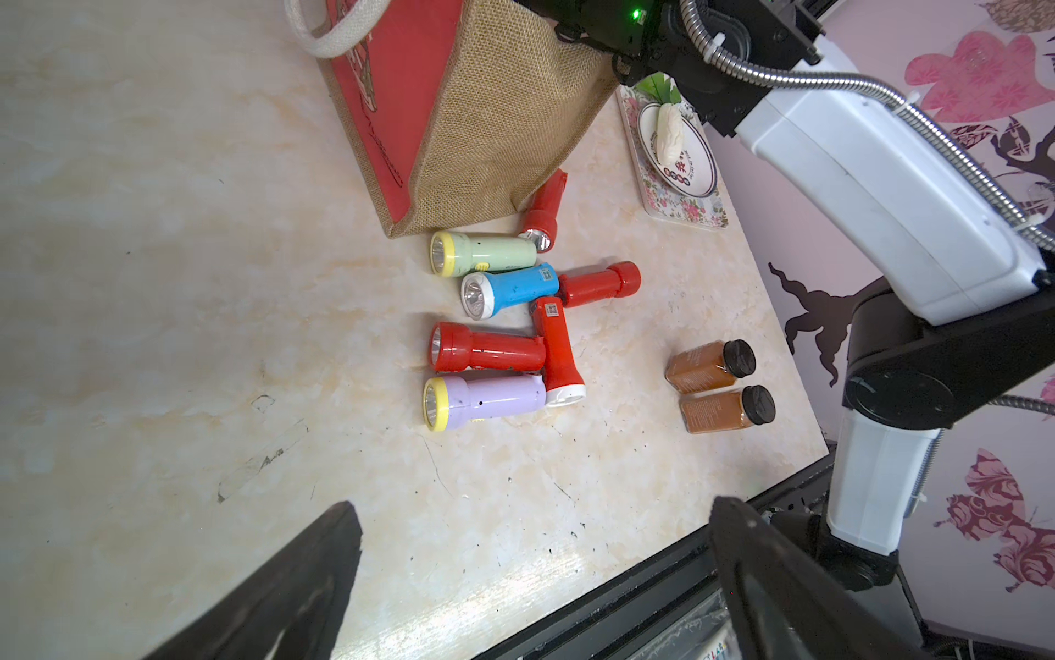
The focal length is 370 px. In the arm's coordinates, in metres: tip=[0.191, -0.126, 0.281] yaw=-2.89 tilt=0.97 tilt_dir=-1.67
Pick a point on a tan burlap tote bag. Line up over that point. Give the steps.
Tan burlap tote bag: at (502, 114)
Where the gripper would land: (391, 502)
Gap right in the image ≈ 0.029 m
Gap up in the image ≈ 0.280 m
Image right, in the arm's axes = (cos(yaw), sin(yaw)) = (cos(-2.89), sin(-2.89)) = (-0.969, -0.249)
Image up, in the arm's axes = (-sin(yaw), cos(yaw)) = (0.249, -0.969)
Move = gap right * image right + gap up * image up = 0.029 * (-0.969, -0.249) + 0.280 * (0.249, -0.969) = (0.042, -0.279) m
New position = tip + move = (0.191, -0.126) + (0.042, -0.279) = (0.233, -0.405) m
Length of the move = sqrt(0.042^2 + (-0.279)^2) = 0.282 m
Lined up before the move (within 0.02 m)? 0.282 >= 0.02, so no
